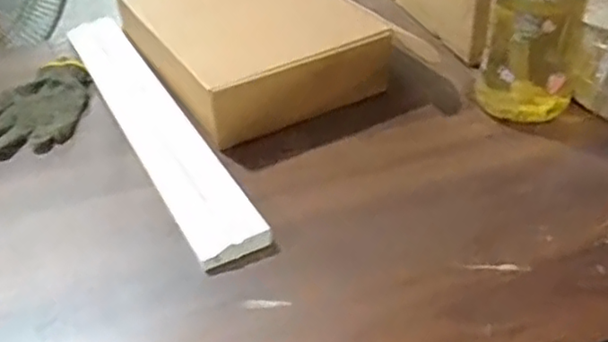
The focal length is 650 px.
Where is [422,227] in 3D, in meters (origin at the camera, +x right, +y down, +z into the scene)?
(0.120, 0.058, 0.661)

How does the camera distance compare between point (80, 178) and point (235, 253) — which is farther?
point (80, 178)

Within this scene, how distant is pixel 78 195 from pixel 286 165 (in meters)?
0.232

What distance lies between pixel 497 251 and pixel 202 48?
1.684 feet

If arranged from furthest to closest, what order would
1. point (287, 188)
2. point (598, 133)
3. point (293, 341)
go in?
point (598, 133)
point (287, 188)
point (293, 341)

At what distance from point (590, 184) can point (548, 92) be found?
0.151 meters

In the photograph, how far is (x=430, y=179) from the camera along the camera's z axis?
719 millimetres

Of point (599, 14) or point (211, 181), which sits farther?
point (599, 14)

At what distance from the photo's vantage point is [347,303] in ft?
1.976

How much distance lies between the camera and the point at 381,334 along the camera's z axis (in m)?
0.571

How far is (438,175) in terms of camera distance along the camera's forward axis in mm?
723

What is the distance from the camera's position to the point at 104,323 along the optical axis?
58.9cm

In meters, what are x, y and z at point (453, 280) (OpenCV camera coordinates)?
(0.138, 0.102, 0.605)

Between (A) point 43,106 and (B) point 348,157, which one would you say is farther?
(A) point 43,106

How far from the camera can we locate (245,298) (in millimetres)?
611

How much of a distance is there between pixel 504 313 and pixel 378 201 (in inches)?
7.02

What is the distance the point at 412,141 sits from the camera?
2.528 ft

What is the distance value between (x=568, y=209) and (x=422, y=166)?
158 millimetres

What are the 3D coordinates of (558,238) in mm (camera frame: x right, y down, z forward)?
(250, 67, 641)

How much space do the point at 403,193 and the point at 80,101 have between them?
0.444m

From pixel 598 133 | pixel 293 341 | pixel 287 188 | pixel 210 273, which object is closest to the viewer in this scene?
pixel 293 341

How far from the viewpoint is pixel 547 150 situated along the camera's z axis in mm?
739

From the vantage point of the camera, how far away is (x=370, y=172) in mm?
727
